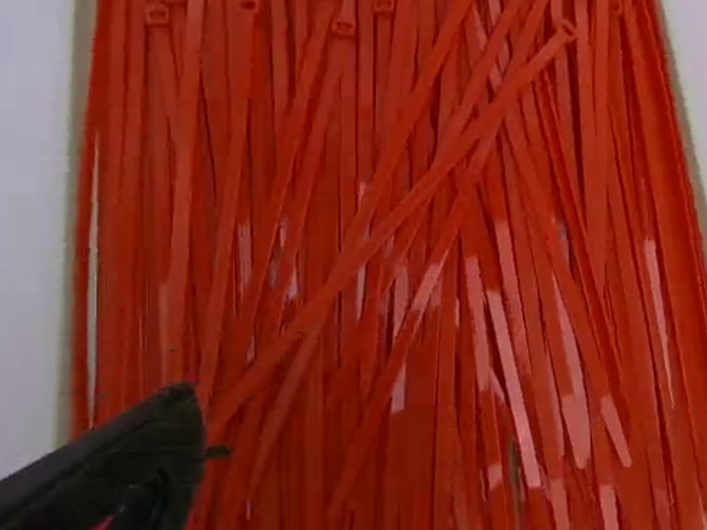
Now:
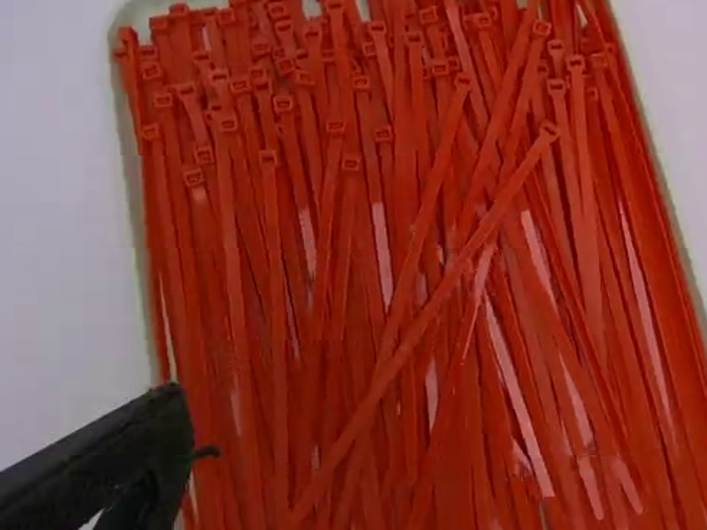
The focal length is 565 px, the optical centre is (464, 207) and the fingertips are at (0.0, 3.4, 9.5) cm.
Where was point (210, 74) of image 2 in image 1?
out of view
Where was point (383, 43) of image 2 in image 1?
out of view
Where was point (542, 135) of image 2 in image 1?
[558, 33]
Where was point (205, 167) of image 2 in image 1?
[173, 7]
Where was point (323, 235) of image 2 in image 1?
[299, 98]
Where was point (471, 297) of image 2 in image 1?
[461, 192]
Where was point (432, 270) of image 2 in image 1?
[419, 155]
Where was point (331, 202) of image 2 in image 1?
[314, 64]
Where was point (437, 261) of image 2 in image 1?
[425, 147]
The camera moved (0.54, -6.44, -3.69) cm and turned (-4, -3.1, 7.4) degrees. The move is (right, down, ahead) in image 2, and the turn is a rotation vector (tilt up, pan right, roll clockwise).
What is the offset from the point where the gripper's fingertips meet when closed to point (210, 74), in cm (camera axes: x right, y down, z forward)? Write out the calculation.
Match in image 1: out of view, so can't triangulate
Depth by eye ≈ 27.0 cm
Right of the camera = (x − centre x) × depth / focal length = (210 − 464) × 27.0 / 565 = -12.1 cm
Down from the camera = (y − centre y) × depth / focal length = (74 − 207) × 27.0 / 565 = -6.4 cm
From the fingertips = (right, down, depth) − fingertips = (-12.1, -6.4, 27.0) − (0.0, 3.4, 9.5) = (-12.1, -9.8, 17.5) cm
Is that point where the fingertips would close? no
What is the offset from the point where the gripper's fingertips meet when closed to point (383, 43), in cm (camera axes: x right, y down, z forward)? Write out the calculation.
Match in image 1: out of view, so can't triangulate
Depth by eye ≈ 28.1 cm
Right of the camera = (x − centre x) × depth / focal length = (383 − 464) × 28.1 / 565 = -4.0 cm
Down from the camera = (y − centre y) × depth / focal length = (43 − 207) × 28.1 / 565 = -8.2 cm
From the fingertips = (right, down, depth) − fingertips = (-4.0, -8.2, 28.1) − (0.0, 3.4, 9.5) = (-4.0, -11.6, 18.6) cm
Is that point where the fingertips would close? no
